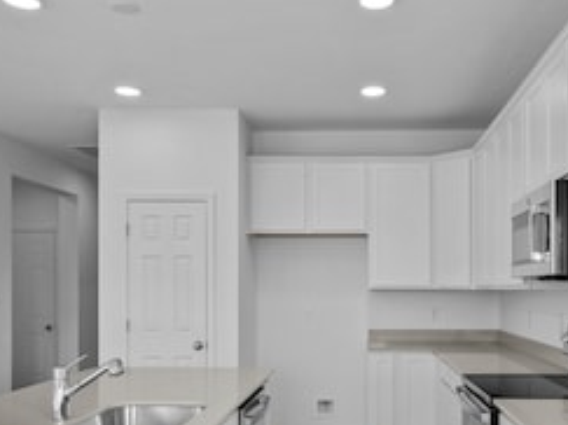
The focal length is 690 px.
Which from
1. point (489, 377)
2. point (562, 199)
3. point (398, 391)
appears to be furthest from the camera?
point (398, 391)

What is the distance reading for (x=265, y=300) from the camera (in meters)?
5.94

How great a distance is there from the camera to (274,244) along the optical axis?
5953 mm

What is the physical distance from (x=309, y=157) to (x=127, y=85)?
154 centimetres

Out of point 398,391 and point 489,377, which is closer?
point 489,377

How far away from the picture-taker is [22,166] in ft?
22.5

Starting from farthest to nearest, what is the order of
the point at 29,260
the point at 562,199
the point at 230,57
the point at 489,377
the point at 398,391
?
the point at 29,260
the point at 398,391
the point at 230,57
the point at 489,377
the point at 562,199

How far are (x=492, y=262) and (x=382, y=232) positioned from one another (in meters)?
1.19

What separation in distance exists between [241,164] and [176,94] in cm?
72

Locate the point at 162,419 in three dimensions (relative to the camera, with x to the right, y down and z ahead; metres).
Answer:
(-0.47, 0.82, 2.72)

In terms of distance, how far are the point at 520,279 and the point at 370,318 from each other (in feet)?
7.45

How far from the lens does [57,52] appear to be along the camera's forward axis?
416cm

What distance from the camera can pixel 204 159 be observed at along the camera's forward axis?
17.2 feet

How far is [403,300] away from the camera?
5.67 metres

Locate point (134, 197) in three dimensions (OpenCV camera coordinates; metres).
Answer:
(-1.07, -0.09, 5.27)

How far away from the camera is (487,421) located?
2659 mm

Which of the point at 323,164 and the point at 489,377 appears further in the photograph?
the point at 323,164

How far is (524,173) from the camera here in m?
3.47

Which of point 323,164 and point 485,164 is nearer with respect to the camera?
point 485,164

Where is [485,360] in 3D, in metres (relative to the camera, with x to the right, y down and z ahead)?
(1.32, 0.97, 4.30)

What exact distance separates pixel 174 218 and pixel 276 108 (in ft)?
3.65

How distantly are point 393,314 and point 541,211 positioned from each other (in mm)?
2914

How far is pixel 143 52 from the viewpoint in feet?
13.5
